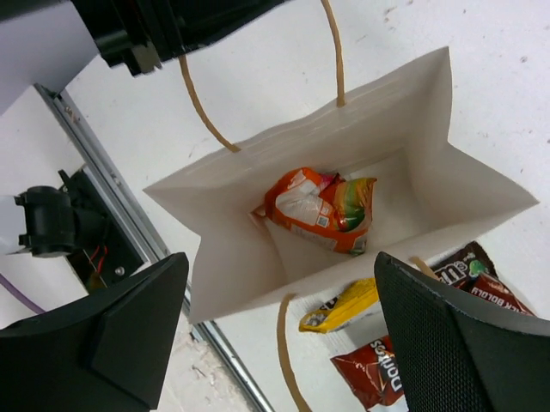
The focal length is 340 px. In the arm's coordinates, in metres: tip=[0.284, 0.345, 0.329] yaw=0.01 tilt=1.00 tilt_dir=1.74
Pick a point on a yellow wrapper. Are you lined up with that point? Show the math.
Yellow wrapper: pixel (357, 302)
Spot straight below the gripper: (335, 247)
Offset right in the picture ≈ 0.025 m
Offset up in the picture ≈ -0.067 m
Picture right, in the arm's axes = (cos(yaw), sin(yaw)) = (cos(0.01), sin(0.01)) = (1.000, 0.010)
Picture up, in the arm's axes = (-sin(yaw), cos(yaw)) = (-0.010, 1.000)
Move = offset right × picture right + offset up × picture up = 0.025 × (1.000, 0.010) + (-0.067) × (-0.010, 1.000) = (0.026, -0.067) m
Goal = tip + move = (0.284, 0.345) + (0.026, -0.067) = (0.310, 0.278) m
Distance to move = √(0.026² + (-0.067)²) = 0.072 m
Lined up (within 0.02 m)? 0.072 ≥ 0.02, so no
